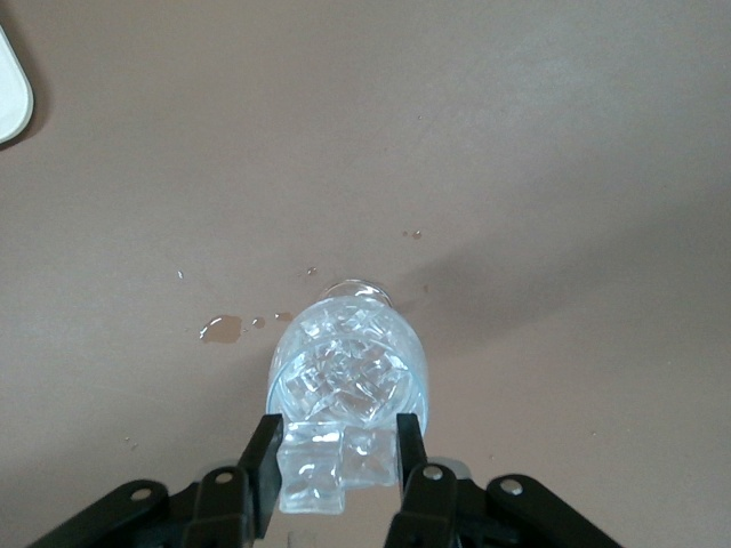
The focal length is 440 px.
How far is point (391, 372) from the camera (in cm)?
17.2
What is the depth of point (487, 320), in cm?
37.0
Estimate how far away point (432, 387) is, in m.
0.376
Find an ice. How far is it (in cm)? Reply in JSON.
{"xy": [369, 450], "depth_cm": 16.4}
